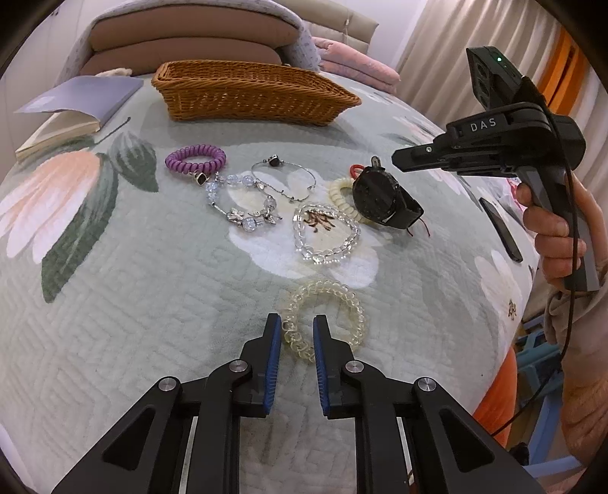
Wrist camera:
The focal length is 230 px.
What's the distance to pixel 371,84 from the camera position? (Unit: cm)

About 117.7 centimeters from the camera.

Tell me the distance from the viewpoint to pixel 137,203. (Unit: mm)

Estimated at 144 millimeters.

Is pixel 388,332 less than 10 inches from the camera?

yes

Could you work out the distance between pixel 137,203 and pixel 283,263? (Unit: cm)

My estimate is 12.2 centimeters.

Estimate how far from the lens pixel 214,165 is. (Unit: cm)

Looks like 17.9 centimeters.

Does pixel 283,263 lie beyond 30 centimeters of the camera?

no

